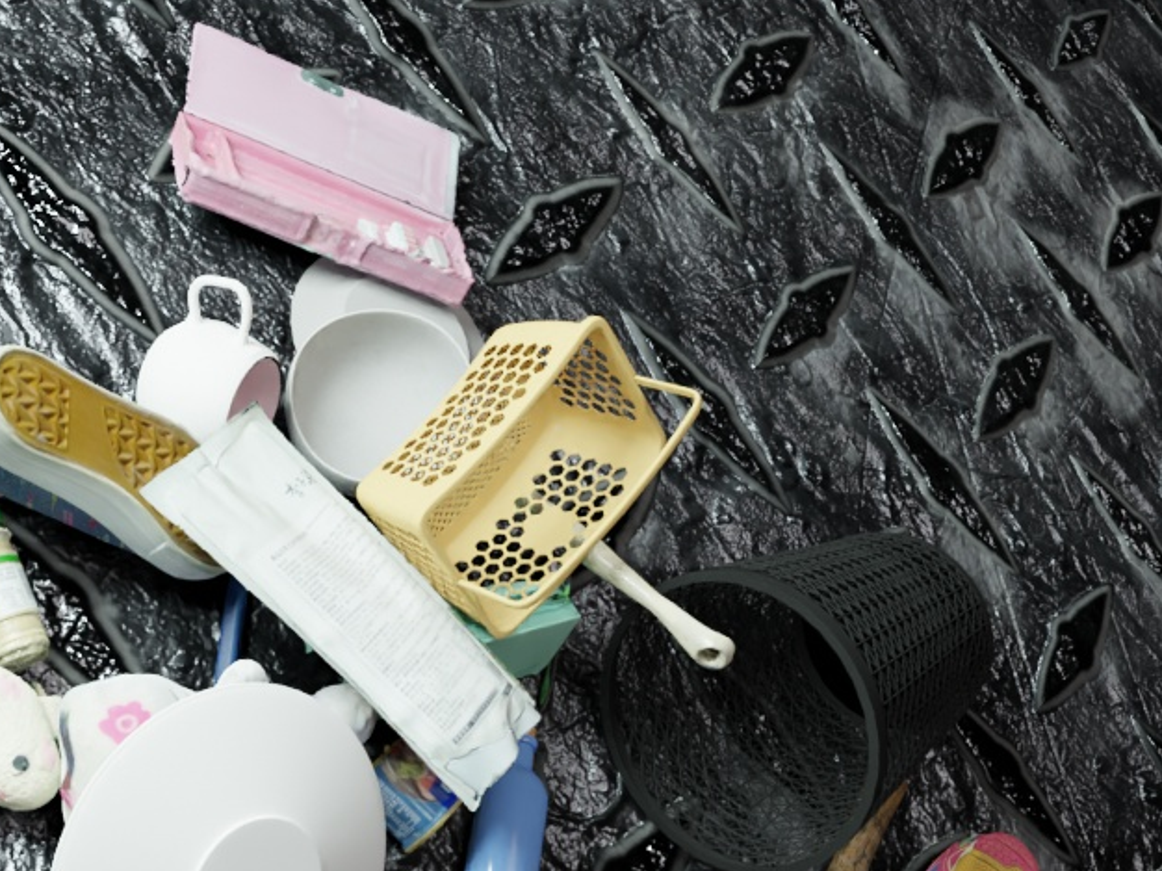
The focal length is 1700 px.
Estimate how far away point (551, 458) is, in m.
1.018
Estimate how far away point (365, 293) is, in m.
1.251
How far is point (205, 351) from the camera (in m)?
1.058
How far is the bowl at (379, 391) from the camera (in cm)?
118.1
